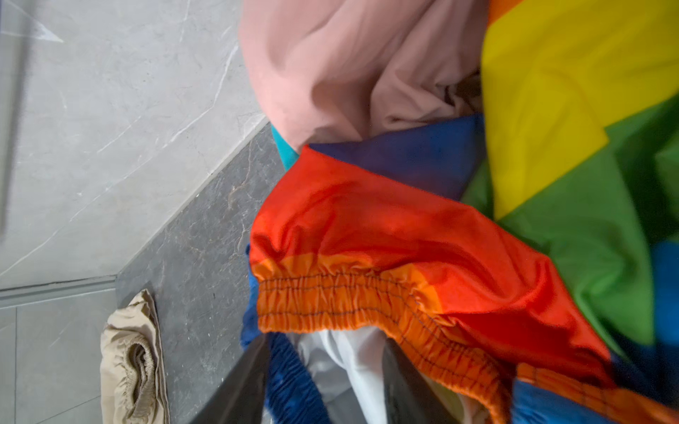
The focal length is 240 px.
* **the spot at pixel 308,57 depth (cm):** 11
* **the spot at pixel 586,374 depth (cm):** 10
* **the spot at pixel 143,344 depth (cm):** 50
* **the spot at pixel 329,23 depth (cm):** 11
